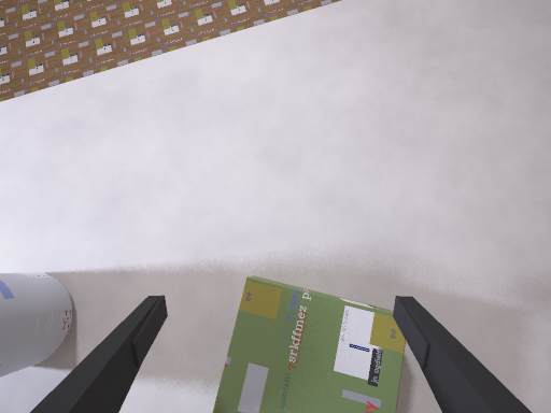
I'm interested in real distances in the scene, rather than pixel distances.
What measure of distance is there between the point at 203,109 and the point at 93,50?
1511mm

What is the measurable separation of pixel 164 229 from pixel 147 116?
10.2 cm

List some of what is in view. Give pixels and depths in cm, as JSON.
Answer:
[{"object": "box", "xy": [310, 354], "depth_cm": 16.5}]

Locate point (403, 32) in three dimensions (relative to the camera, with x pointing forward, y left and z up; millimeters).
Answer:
(255, -113, 154)

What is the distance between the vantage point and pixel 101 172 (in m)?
0.24

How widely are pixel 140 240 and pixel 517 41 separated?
35.7 cm

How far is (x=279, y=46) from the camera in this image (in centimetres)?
25.9

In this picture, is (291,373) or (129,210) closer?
(291,373)

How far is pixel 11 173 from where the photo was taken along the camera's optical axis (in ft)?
0.81

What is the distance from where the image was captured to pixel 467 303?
0.20m

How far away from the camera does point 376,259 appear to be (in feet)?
0.70

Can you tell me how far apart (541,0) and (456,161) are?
0.579 ft

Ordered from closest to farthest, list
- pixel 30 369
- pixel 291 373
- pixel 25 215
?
pixel 291 373, pixel 30 369, pixel 25 215

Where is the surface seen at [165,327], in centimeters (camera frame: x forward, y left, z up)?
(21.1, 8.1, -8.9)

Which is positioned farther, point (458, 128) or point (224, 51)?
point (224, 51)

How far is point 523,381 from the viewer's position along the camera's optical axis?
192mm

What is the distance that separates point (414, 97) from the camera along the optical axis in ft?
0.79

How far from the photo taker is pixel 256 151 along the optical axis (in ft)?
0.78
